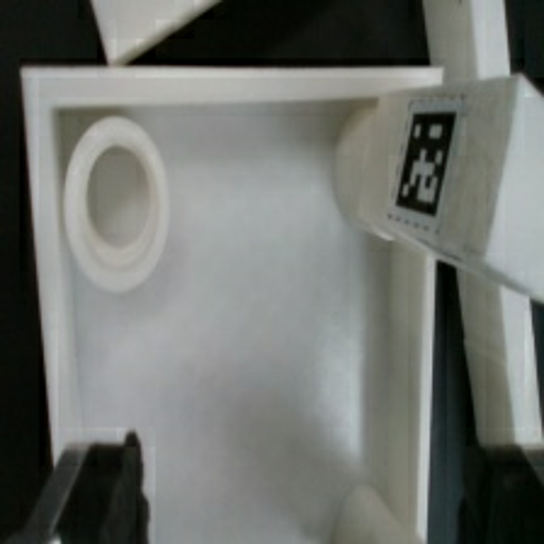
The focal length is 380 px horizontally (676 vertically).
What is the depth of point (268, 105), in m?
0.172
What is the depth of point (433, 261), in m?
0.184
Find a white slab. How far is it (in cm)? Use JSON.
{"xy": [275, 360], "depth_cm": 18.7}
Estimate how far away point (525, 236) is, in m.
0.109
